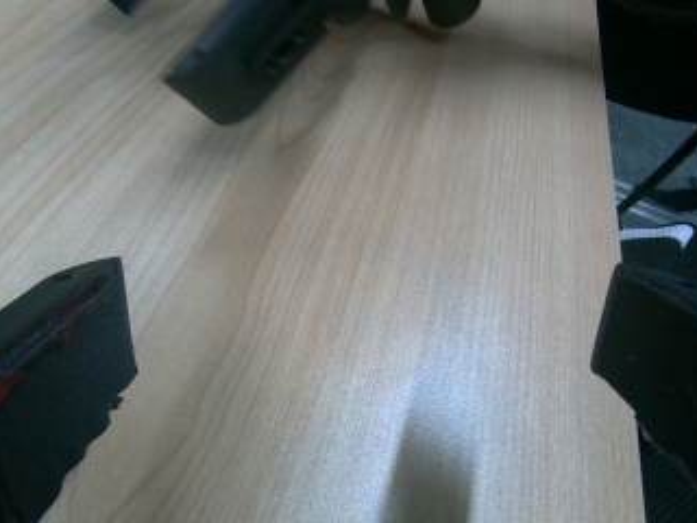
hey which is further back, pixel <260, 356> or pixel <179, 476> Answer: pixel <260, 356>
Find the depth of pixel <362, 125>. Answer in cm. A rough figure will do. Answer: 19
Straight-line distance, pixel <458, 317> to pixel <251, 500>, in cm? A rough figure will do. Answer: 8
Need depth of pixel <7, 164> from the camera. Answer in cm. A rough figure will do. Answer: 14
